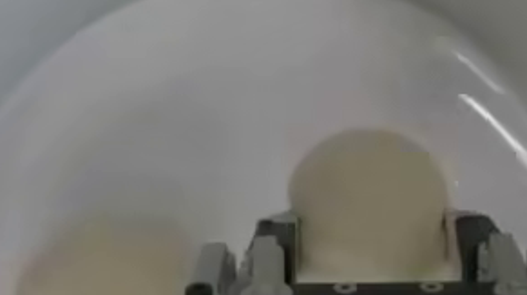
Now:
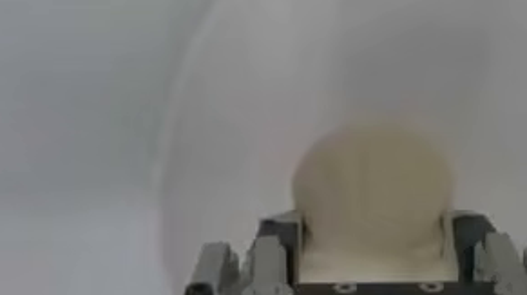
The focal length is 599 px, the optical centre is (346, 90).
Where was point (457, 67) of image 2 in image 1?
[235, 177]
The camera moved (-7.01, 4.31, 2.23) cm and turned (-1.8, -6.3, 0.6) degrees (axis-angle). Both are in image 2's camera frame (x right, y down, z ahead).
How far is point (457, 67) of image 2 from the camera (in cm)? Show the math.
Match in image 1: (235, 177)
Lens distortion: small
With the camera's turn undone = (235, 177) rotated by (1.8, 6.3, -0.6) degrees = (303, 158)
Parallax in x = 303 - 457 = -154 px
Pixels from centre = 303 - 346 = -43 px
Depth = (focal length * move right - pixels from centre * move ahead) / parallax = (599 * (-7.01) - (-43) * 2.23) / (-154) = (-4198.99 - (-95.89)) / (-154) = -4103.1 / (-154) = 26.6 cm
